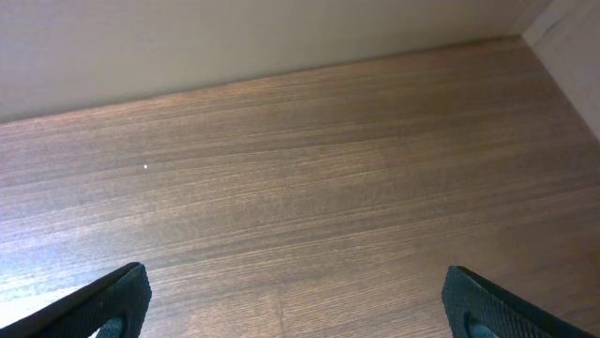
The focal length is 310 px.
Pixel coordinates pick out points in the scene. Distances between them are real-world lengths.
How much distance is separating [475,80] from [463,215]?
0.224 metres

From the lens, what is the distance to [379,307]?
0.325 metres

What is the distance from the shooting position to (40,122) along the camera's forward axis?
40.0cm

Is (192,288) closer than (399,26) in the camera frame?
Yes

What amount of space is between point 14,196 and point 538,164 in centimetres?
66.5

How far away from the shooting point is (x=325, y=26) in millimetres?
399

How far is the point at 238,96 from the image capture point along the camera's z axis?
431mm

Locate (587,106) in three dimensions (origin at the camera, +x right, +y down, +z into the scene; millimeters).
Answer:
(420, -89, 437)

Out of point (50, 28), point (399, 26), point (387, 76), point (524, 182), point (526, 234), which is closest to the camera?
point (50, 28)

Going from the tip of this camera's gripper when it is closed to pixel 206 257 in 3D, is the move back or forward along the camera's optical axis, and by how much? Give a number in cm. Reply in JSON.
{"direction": "forward", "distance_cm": 24.5}

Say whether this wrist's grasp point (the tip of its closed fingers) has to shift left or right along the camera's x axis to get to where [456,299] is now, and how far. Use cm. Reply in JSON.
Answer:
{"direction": "right", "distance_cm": 4.6}

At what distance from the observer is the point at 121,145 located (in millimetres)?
391

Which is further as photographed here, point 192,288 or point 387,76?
point 387,76

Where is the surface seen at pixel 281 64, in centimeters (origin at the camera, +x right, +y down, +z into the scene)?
(-2.2, -15.0, 44.0)

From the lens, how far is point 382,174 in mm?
391

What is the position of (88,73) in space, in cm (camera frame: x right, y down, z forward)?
(-25.7, -11.6, 37.1)

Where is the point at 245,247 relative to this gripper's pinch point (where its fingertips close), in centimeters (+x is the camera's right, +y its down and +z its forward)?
(-5.9, 5.5, 25.1)

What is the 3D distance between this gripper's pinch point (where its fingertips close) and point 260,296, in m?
0.254

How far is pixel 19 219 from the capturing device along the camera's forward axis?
13.70 inches

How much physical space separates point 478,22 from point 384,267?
399 mm

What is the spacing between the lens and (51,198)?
1.178 feet

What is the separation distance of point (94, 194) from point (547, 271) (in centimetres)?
54.1

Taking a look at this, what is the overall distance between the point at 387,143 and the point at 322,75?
0.141 meters

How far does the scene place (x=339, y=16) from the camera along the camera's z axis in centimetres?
38.8

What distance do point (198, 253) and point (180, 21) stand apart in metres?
0.261

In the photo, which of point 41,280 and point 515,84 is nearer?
point 41,280

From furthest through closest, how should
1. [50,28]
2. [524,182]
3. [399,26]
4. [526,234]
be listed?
[399,26]
[524,182]
[526,234]
[50,28]
